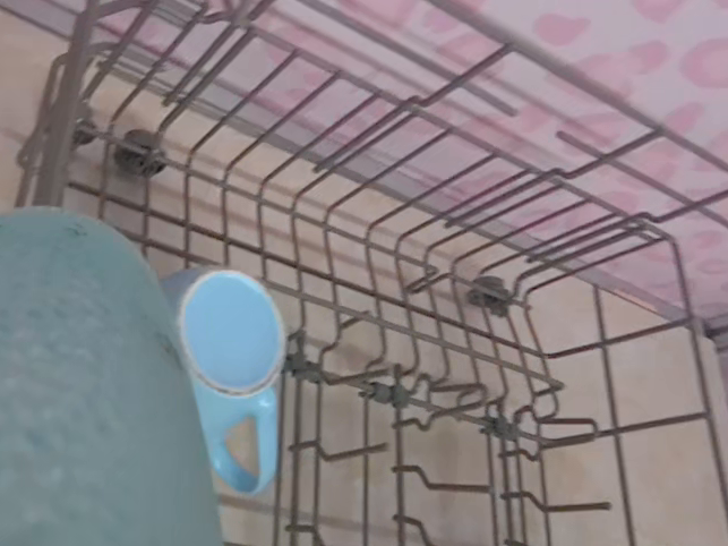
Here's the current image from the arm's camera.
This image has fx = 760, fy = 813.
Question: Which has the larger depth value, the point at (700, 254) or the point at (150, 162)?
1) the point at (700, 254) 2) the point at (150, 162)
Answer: 1

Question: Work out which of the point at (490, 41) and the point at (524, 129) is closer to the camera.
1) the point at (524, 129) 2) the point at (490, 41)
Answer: 2

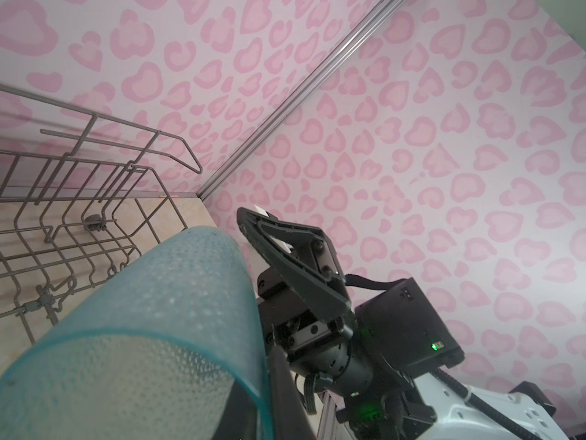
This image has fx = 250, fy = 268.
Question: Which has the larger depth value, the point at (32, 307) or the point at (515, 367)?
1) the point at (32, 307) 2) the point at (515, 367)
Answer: 2

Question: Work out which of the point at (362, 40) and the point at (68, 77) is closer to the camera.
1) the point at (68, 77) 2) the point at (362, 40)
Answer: 1

